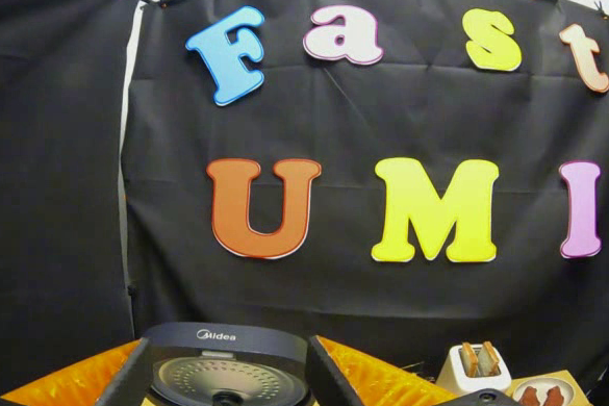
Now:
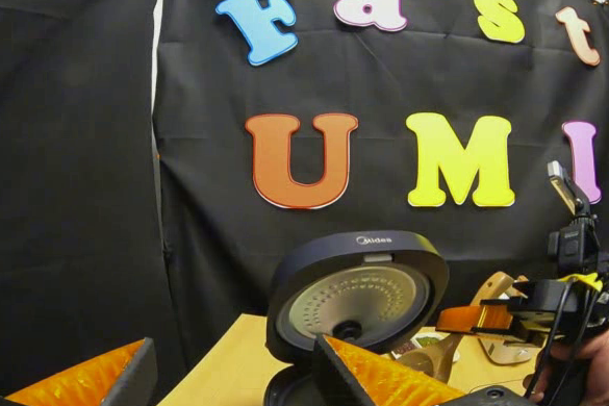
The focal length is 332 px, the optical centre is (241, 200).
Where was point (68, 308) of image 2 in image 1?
[30, 334]
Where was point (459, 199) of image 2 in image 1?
[430, 254]
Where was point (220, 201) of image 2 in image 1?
[179, 244]
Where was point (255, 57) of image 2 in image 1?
[221, 97]
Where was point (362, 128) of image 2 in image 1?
[326, 175]
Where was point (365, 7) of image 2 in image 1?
[338, 38]
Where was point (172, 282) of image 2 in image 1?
[137, 317]
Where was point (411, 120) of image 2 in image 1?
[381, 166]
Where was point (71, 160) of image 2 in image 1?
[35, 200]
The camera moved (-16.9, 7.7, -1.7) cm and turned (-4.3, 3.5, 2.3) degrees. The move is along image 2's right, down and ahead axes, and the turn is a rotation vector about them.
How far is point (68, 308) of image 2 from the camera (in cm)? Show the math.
Same point in image 1: (30, 334)
Lens distortion: too large to triangulate
Depth: about 72.8 cm
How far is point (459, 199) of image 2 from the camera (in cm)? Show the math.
Same point in image 1: (430, 254)
Lens distortion: too large to triangulate
Depth: about 77.4 cm
